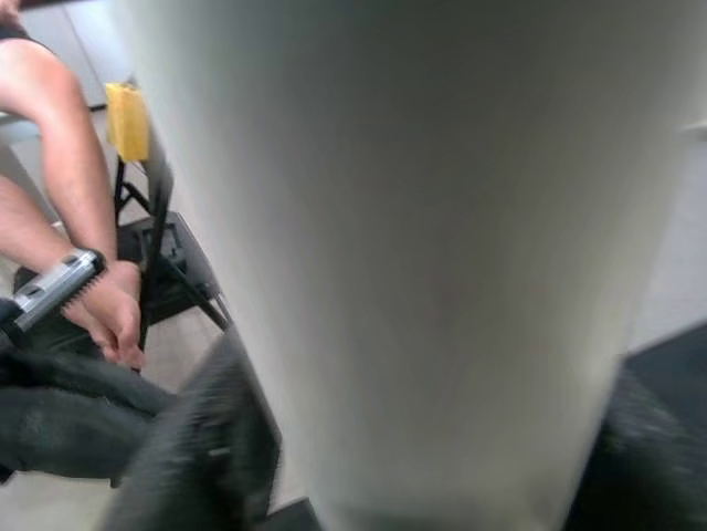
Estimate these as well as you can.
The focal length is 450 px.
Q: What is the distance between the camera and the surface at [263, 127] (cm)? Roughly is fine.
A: 4 centimetres.
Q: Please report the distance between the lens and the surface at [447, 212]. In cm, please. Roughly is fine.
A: 5 centimetres.
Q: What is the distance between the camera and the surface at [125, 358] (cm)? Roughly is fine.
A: 71 centimetres.
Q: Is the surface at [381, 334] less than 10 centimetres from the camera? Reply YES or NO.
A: YES.
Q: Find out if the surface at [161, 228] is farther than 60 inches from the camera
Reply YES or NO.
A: NO.
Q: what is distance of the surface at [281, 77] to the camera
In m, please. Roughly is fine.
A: 0.04 metres.
